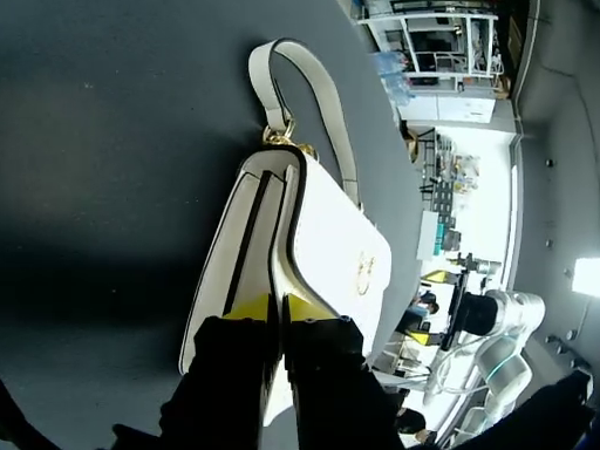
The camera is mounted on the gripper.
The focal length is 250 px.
Point (110, 361) has a depth from the camera of 3.1 in.
Point (136, 111) is at a depth of 3.2 in.
The real-world distance between point (110, 361) and point (109, 31) is approximately 6.0 in.
Point (109, 31) appears at a camera distance of 2.2 in.
Comparing point (148, 361) and point (407, 39), the more distant object is point (407, 39).
